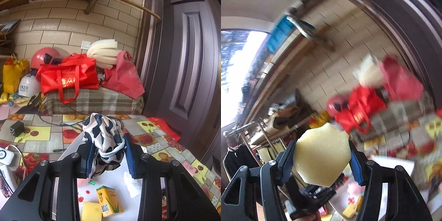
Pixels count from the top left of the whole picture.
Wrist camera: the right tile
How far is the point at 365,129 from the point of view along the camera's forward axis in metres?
0.744

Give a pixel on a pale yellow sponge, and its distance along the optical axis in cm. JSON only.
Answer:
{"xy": [321, 156], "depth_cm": 9.9}

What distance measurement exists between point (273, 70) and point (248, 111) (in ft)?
2.923

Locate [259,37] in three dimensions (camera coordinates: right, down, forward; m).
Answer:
(-1.352, -1.466, 1.309)

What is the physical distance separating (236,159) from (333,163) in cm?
120.9

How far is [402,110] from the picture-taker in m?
0.601

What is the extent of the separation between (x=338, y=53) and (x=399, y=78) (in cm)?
67.5

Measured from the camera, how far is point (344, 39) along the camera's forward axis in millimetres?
904

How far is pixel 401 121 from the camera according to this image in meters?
0.627

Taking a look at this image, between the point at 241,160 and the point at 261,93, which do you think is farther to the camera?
the point at 261,93

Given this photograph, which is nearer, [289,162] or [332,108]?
[289,162]

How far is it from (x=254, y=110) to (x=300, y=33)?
1.180 m

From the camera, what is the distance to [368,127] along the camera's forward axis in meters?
0.707

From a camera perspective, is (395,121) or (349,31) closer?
(395,121)

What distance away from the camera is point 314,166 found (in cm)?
9.5

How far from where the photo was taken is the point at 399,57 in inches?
27.52

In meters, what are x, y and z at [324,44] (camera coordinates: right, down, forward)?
(-0.042, -0.550, 0.740)

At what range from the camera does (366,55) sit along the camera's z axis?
88.7cm
